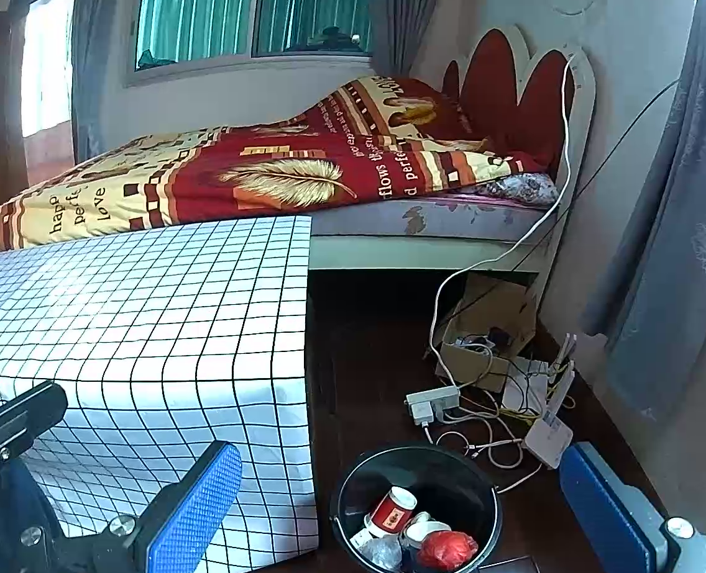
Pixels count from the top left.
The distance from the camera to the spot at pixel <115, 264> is 68.7 cm.
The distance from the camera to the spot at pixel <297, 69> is 203.4 cm.
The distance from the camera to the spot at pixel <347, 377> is 104.3 cm.
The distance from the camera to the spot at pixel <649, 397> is 48.8 cm.
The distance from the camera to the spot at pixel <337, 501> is 46.7 cm.
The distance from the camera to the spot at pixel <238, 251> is 71.2 cm.
